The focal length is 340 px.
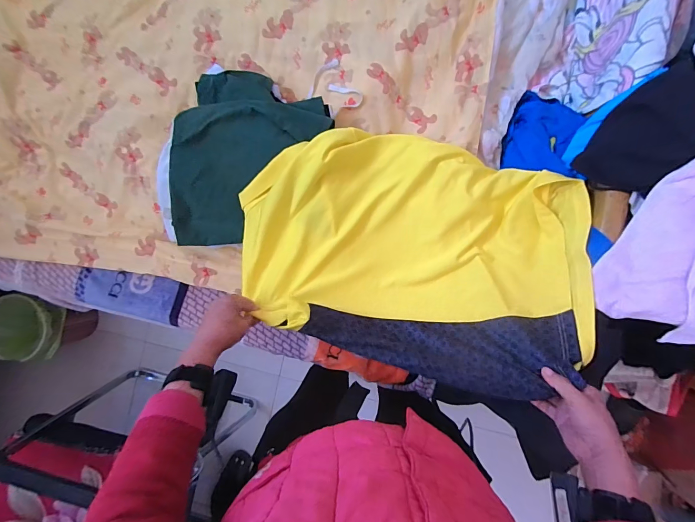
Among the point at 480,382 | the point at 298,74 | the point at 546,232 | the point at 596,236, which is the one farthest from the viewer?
the point at 298,74

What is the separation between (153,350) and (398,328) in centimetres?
119.1

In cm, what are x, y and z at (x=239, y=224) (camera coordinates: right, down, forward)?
(-23.9, -8.2, 73.9)

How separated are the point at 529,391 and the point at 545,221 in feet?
1.088

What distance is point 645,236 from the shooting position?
567 mm

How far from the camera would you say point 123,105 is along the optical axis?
2.557 ft

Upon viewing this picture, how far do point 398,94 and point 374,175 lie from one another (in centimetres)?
19.7

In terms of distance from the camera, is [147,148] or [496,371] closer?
[496,371]

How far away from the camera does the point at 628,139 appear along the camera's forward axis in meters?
0.567

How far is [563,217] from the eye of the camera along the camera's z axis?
645 millimetres

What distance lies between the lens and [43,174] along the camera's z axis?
32.75 inches

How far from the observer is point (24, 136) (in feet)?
2.639

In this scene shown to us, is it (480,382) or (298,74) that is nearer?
(480,382)

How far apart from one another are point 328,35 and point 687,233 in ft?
2.521

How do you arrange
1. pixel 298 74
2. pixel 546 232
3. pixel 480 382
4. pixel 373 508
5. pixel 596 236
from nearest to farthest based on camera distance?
pixel 373 508 → pixel 480 382 → pixel 596 236 → pixel 546 232 → pixel 298 74

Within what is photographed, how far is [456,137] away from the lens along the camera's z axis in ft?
2.276

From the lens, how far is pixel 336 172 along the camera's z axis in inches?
27.14

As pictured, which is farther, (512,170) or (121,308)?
(121,308)

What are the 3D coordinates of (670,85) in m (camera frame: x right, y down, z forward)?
(0.491, -0.267, 0.529)

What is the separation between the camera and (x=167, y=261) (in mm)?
818

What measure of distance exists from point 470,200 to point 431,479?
504 mm

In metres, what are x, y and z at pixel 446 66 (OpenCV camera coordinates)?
(0.214, -0.423, 0.742)

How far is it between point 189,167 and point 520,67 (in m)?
0.742
